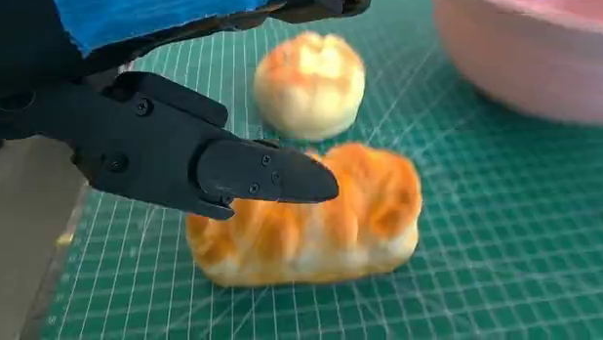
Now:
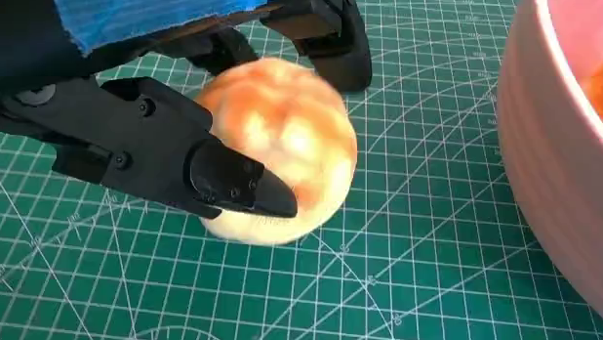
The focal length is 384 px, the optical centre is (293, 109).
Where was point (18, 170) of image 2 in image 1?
hidden
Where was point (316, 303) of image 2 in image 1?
hidden
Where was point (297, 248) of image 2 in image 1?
[348, 132]
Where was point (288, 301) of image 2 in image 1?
hidden
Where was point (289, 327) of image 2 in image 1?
hidden
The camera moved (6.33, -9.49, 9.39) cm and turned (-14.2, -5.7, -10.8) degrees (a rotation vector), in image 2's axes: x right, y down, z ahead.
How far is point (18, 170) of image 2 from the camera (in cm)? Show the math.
Same point in image 1: hidden, so can't triangulate
Depth ~ 17.2 cm
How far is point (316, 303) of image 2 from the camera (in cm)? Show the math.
Same point in image 1: hidden, so can't triangulate
Depth ~ 14.4 cm
